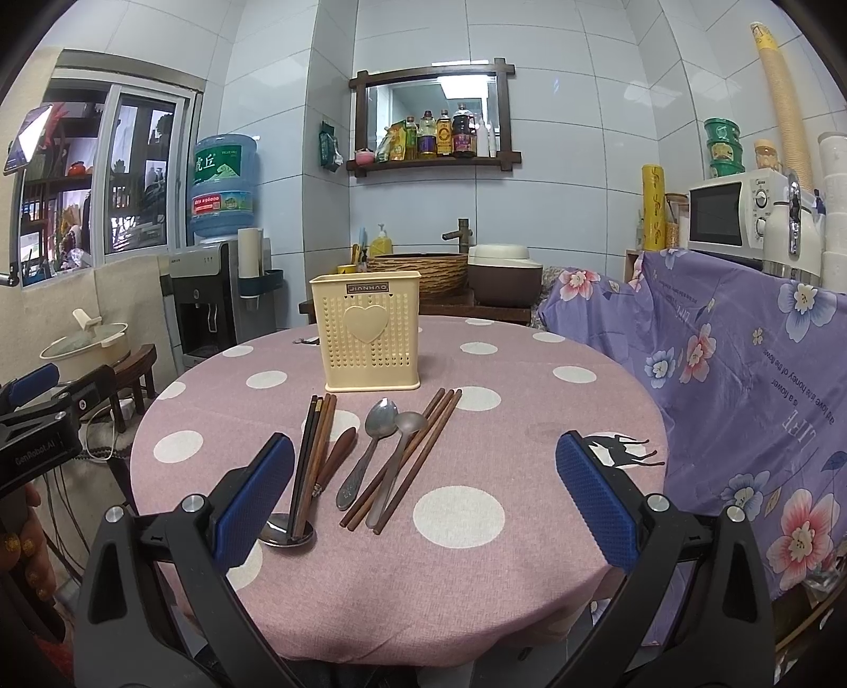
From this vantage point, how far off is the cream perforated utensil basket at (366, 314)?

approximately 40.8 cm

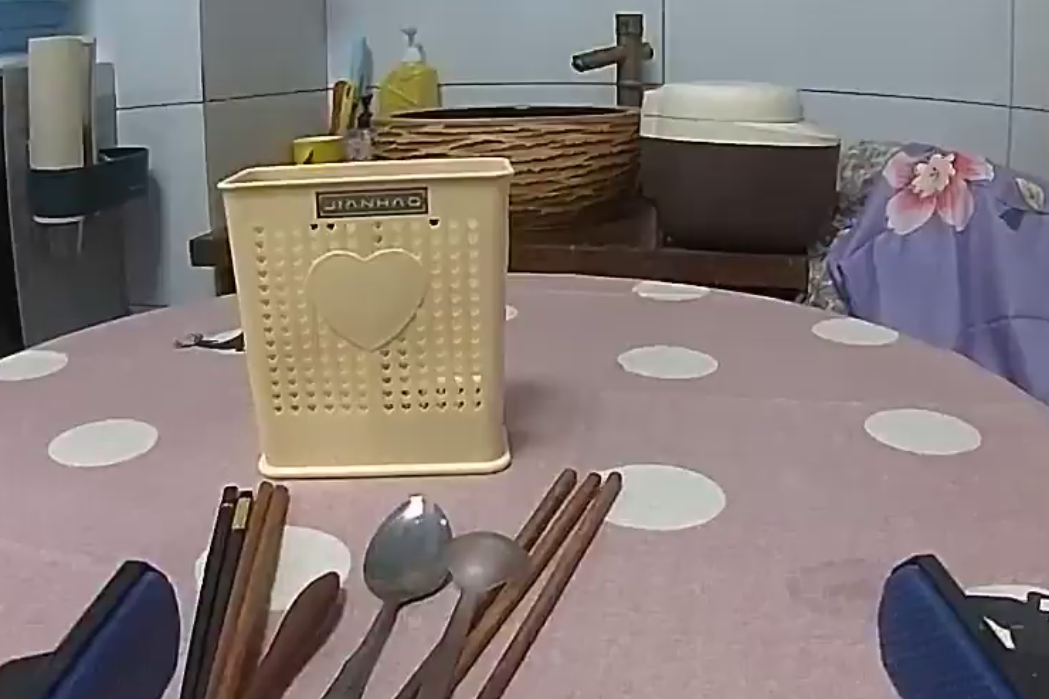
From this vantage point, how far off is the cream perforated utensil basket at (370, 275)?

approximately 41.3 cm

